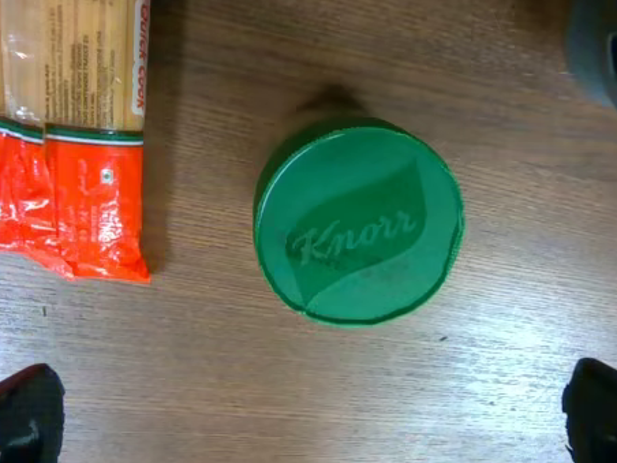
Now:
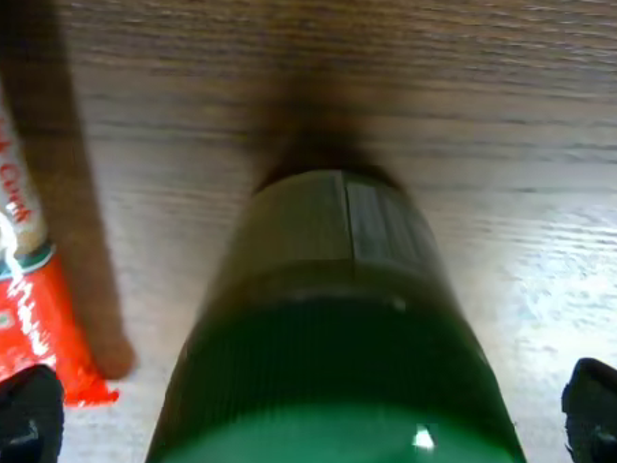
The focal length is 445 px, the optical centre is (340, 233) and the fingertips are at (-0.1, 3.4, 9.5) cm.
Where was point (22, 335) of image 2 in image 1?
[114, 194]
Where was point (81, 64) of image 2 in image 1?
[193, 20]
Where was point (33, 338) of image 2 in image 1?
[119, 198]
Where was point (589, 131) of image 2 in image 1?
[491, 106]
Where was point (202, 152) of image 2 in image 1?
[257, 88]
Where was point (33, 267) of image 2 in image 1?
[134, 143]
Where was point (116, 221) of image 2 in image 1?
[186, 131]
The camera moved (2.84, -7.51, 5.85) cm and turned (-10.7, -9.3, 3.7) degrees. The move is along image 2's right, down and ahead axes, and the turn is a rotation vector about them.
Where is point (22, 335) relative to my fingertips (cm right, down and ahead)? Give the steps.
Same point in image 1: (114, 194)
Lens distortion: small
Without the rotation = (114, 194) rotated by (10.7, 9.3, -3.7) degrees = (189, 125)
Disparity in y = 125 - 335 = -210 px
Pixels from centre = 125 - 233 = -108 px
Depth = (focal length * move down - pixels from centre * move ahead) / disparity = (445 * (-7.51) - (-108) * 5.85) / (-210) = (-3341.95 - (-631.8)) / (-210) = -2710.15 / (-210) = 12.9 cm
Right of the camera: about -9.4 cm
Down from the camera: about 3.0 cm
From the fingertips = (right, down, depth) - fingertips = (-9.4, 3.0, 12.9) - (-0.1, 3.4, 9.5) = (-9.3, -0.4, 3.4) cm
Between the fingers? no
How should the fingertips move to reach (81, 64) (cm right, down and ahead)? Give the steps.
Same point in image 1: (193, 20)
Lens distortion: small
Without the rotation = (193, 20) rotated by (10.7, 9.3, -3.7) degrees = (241, -72)
Disparity in x = 241 - 81 = 160 px
Pixels from centre = 241 - 340 = -99 px
Depth = (focal length * move right - pixels from centre * move ahead) / disparity = (445 * 2.84 - (-99) * 5.85) / 160 = (1263.8 - (-579.15)) / 160 = 1842.95 / 160 = 11.5 cm
Right of the camera = (x - centre x) * depth / focal length = (81 - 340) * 11.5 / 445 = -6.7 cm
Down from the camera = (y - centre y) * depth / focal length = (64 - 233) * 11.5 / 445 = -4.4 cm
From the fingertips = (right, down, depth) - fingertips = (-6.7, -4.4, 11.5) - (-0.1, 3.4, 9.5) = (-6.6, -7.8, 2.0) cm
Between the fingers? no
